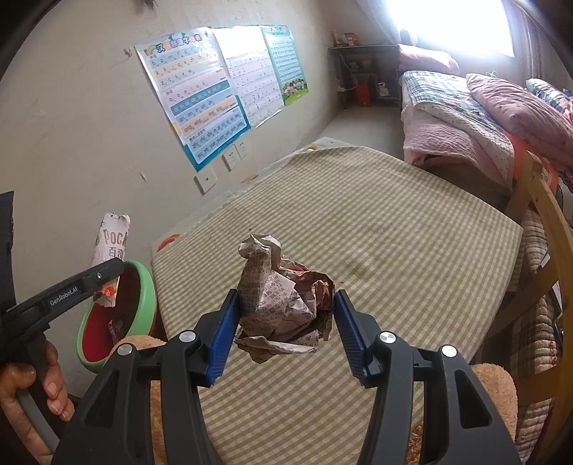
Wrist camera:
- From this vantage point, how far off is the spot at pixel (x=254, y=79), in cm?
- about 89.6 cm
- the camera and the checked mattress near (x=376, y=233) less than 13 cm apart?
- no
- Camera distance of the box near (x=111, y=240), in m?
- about 0.169 m
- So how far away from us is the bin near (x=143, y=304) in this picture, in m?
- about 0.288 m
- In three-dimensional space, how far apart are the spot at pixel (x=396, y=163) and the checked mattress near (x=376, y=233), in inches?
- about 7.8 in
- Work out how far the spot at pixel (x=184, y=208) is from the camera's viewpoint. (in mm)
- about 758 mm
